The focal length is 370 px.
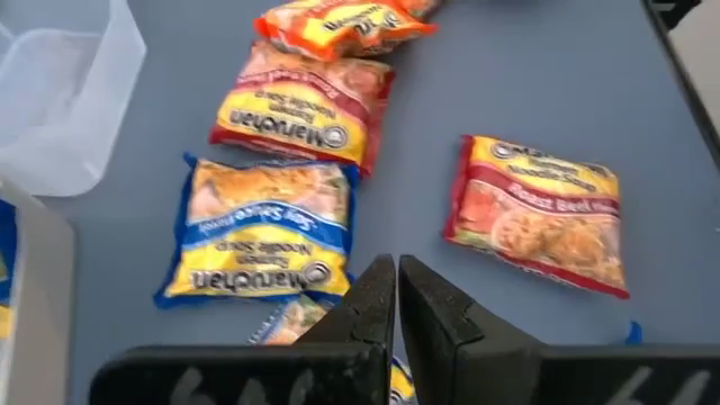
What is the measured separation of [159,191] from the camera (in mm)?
300

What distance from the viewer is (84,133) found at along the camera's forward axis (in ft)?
0.90

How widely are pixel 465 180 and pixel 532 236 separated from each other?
2.62 inches

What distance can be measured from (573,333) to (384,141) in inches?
8.56

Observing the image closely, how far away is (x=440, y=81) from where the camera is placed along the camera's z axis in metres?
0.36

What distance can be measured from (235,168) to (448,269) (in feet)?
0.61

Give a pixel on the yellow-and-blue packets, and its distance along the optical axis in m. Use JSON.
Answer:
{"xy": [261, 230], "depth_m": 0.259}

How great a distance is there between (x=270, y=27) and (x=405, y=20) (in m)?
0.12

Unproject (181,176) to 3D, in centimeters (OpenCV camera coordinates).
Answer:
(-15.3, -2.5, 30.7)

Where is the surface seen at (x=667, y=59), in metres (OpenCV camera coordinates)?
(0.333, -0.161, 0.395)

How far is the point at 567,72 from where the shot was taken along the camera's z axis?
1.243 feet

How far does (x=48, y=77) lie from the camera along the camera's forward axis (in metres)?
0.34

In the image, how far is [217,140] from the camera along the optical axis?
304 millimetres

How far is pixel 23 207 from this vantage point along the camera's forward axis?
8.83 inches

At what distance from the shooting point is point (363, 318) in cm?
6.6

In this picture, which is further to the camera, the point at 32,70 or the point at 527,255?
the point at 32,70

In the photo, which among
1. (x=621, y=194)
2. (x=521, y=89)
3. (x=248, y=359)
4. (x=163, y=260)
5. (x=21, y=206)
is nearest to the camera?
(x=248, y=359)

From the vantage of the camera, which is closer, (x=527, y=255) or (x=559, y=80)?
(x=527, y=255)
